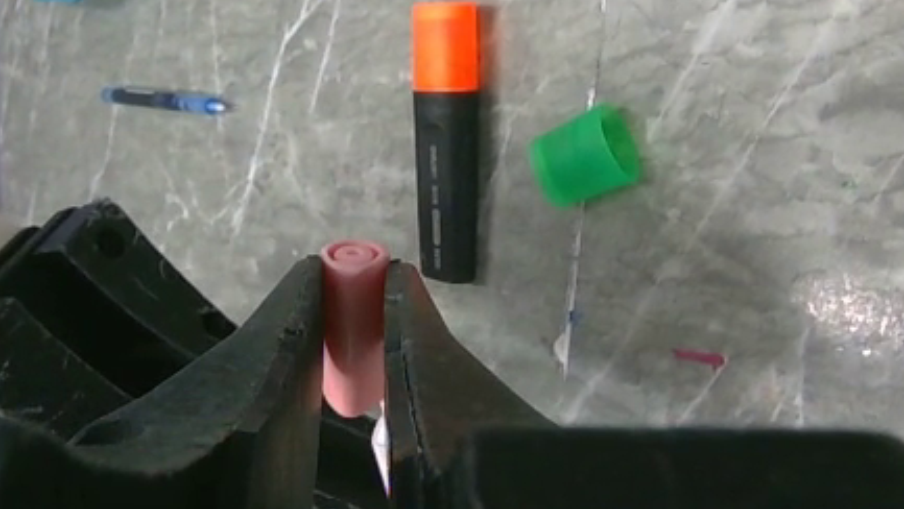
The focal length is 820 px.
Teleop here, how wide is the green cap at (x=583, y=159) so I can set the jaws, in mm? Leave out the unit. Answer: 33
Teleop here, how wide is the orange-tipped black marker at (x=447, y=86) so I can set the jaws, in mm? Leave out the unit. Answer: 24
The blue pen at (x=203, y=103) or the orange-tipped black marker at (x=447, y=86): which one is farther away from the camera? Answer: blue pen
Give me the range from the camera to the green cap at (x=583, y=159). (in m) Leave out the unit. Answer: 0.265
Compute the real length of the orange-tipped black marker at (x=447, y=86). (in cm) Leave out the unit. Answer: 10.3
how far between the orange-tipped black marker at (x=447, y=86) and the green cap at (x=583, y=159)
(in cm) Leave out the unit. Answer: 6.0
